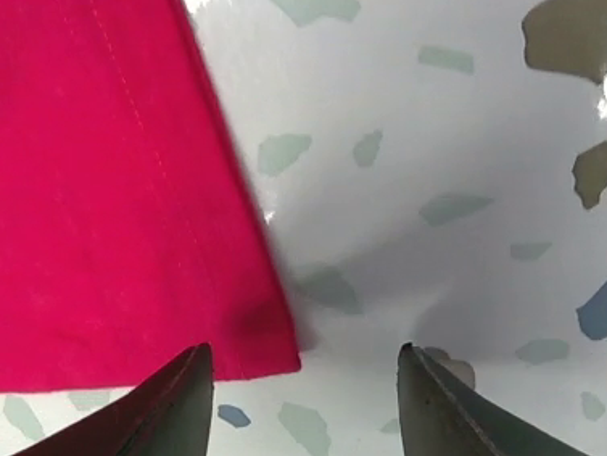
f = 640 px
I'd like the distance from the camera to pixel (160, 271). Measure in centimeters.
16.0 cm.

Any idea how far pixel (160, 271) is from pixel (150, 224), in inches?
0.5 in.

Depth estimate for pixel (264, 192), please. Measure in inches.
5.7 in.

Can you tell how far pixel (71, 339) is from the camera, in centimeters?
17.8 cm.

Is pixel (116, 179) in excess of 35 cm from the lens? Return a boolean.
False

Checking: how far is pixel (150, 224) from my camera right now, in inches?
6.1 in.

